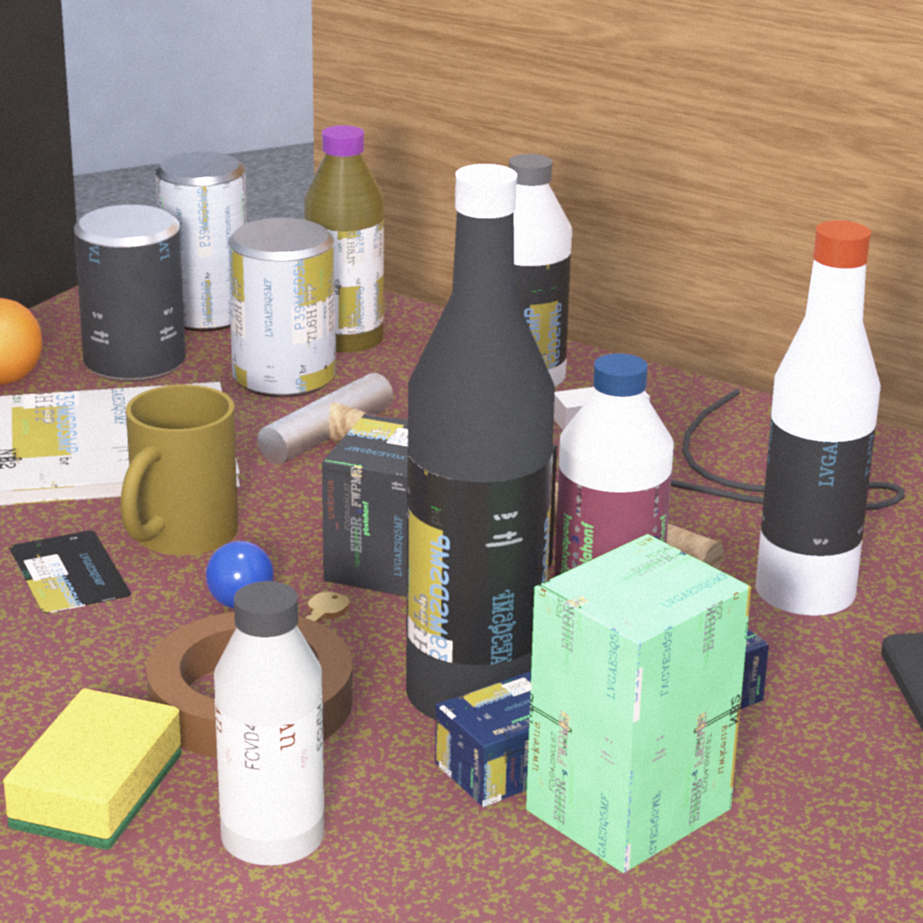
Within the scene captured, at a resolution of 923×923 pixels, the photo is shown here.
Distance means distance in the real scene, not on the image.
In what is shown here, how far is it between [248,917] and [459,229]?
13.71 inches

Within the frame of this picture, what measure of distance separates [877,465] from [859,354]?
25.0cm

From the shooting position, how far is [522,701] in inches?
43.90

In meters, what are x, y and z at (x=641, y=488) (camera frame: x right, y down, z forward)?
(0.101, 0.015, 1.207)

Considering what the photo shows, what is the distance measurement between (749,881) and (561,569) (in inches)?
10.18

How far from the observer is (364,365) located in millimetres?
1570

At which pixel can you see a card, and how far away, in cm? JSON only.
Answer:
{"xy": [69, 571], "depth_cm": 129.9}

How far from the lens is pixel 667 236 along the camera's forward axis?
5.842ft

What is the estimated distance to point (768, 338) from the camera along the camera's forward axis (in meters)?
1.766

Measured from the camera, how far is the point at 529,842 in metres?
1.073

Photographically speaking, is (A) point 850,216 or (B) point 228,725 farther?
(A) point 850,216

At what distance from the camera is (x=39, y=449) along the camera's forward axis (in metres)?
1.421

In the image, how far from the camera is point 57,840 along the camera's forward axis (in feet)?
3.502

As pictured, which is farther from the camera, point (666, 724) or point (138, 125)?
point (138, 125)

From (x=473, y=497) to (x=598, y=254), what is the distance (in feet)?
2.499

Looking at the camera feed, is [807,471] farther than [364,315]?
No

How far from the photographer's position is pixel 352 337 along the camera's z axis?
1585 millimetres

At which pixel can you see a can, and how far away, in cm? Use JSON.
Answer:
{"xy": [204, 229], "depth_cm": 157.8}

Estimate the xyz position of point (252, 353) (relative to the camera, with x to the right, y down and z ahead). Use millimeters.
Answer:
(-147, -75, 1506)
